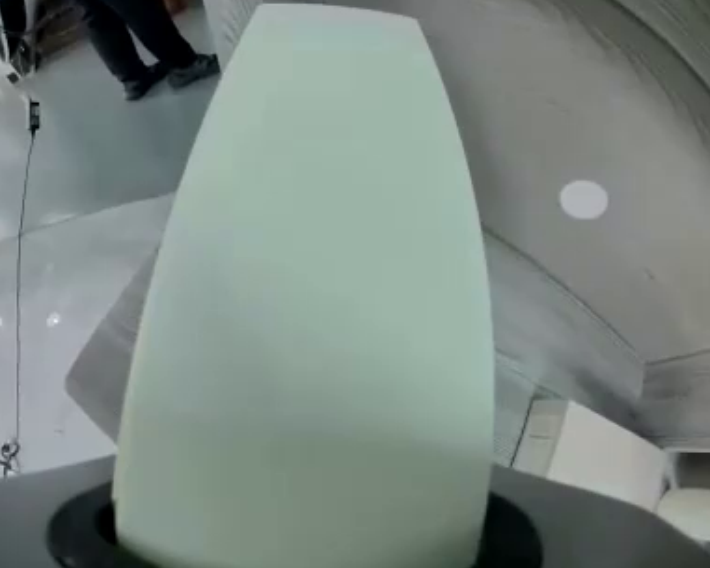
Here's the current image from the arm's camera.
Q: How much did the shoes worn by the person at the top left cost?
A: Can't tell from the photo
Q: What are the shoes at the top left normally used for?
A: Protecting feet when walking
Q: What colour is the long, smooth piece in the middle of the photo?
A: It is pale green.
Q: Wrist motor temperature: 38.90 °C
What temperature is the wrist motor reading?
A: The wrist motor reads 38.90 °C.
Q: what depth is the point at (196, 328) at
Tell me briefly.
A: 58 mm.
